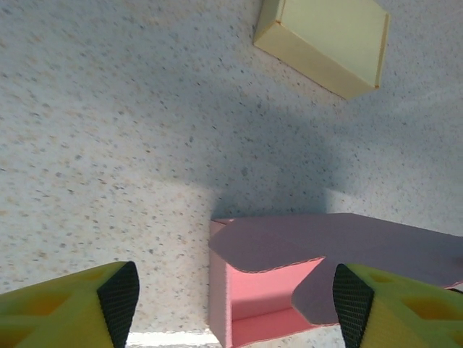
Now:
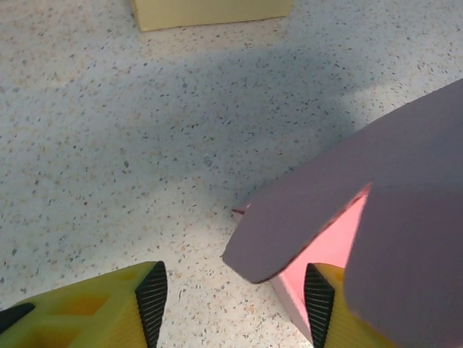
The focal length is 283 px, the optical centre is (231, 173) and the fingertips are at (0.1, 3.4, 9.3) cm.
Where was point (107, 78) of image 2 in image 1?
[211, 64]
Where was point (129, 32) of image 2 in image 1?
[244, 38]
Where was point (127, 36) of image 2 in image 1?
[241, 41]
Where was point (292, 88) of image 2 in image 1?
[322, 153]
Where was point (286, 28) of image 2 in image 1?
[341, 108]
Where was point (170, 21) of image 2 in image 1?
[277, 52]
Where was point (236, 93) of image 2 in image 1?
[287, 134]
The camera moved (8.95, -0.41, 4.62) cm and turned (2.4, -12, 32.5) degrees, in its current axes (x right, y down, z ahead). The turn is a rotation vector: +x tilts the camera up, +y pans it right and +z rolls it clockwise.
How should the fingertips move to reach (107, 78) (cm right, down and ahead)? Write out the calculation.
Same point in image 1: (211, 64)
Lens distortion: small
Without the rotation = (211, 64) rotated by (-2.4, 12, -32.5) degrees = (216, 89)
Parallax in x = 216 - 107 = 109 px
Pixels from centre = 216 - 231 = -15 px
Depth = (focal length * move right - pixels from centre * move ahead) / parallax = (283 * 8.95 - (-15) * 4.62) / 109 = (2532.85 - (-69.3)) / 109 = 2602.15 / 109 = 23.9 cm
Right of the camera = (x - centre x) * depth / focal length = (107 - 231) * 23.9 / 283 = -10.5 cm
Down from the camera = (y - centre y) * depth / focal length = (78 - 173) * 23.9 / 283 = -8.0 cm
Offset = (right, down, depth) - fingertips = (-10.5, -8.0, 23.9) - (0.1, 3.4, 9.3) = (-10.6, -11.4, 14.6) cm
If I closed now, would that point be between the fingertips? no
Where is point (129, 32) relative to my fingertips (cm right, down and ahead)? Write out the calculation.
Same point in image 1: (244, 38)
Lens distortion: small
Without the rotation = (244, 38) rotated by (-2.4, 12, -32.5) degrees = (229, 49)
Parallax in x = 229 - 129 = 100 px
Pixels from centre = 229 - 231 = -2 px
Depth = (focal length * move right - pixels from centre * move ahead) / parallax = (283 * 8.95 - (-2) * 4.62) / 100 = (2532.85 - (-9.24)) / 100 = 2542.09 / 100 = 25.4 cm
Right of the camera ~ -9.2 cm
Down from the camera ~ -12.8 cm
Offset = (right, down, depth) - fingertips = (-9.2, -12.8, 25.4) - (0.1, 3.4, 9.3) = (-9.3, -16.2, 16.1) cm
If I closed now, would that point be between the fingertips? no
